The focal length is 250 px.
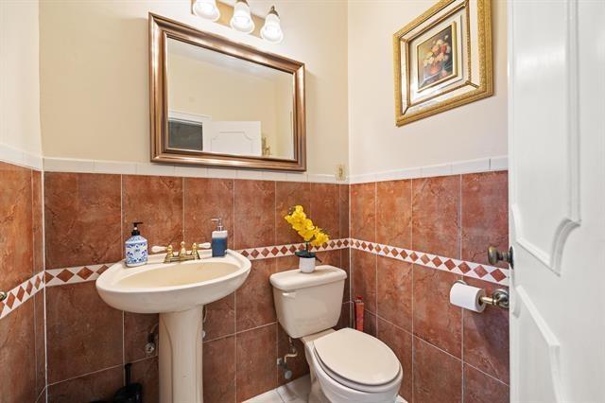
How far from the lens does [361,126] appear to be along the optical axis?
1.69 m

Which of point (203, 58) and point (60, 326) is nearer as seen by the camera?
point (60, 326)

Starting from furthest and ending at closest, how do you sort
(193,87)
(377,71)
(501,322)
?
(377,71) → (193,87) → (501,322)

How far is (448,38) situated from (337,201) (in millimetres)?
1057

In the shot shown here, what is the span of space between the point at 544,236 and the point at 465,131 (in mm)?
835

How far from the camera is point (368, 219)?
1.63 metres

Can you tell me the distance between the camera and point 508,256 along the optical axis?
0.74m

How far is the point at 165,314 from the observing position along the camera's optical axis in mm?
1023

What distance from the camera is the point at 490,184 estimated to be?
3.38 ft

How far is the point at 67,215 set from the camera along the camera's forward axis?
103cm

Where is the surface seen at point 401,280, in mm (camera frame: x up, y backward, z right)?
(-447, -1405, 559)

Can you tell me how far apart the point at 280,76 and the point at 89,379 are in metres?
1.78

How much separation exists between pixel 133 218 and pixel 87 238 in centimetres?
18

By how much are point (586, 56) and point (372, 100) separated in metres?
1.40

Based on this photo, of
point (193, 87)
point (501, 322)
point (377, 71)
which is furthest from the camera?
point (377, 71)

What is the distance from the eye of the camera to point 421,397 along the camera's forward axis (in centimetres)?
131

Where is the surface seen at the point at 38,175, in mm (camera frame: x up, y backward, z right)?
(101, -963, -1025)

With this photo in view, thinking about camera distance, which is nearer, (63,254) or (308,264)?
(63,254)

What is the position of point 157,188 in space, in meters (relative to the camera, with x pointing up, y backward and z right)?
(0.06, -1.19, -0.69)

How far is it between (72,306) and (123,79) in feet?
3.31

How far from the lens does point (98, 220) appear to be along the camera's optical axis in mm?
1075

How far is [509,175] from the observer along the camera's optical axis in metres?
0.72

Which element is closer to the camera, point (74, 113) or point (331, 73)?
point (74, 113)
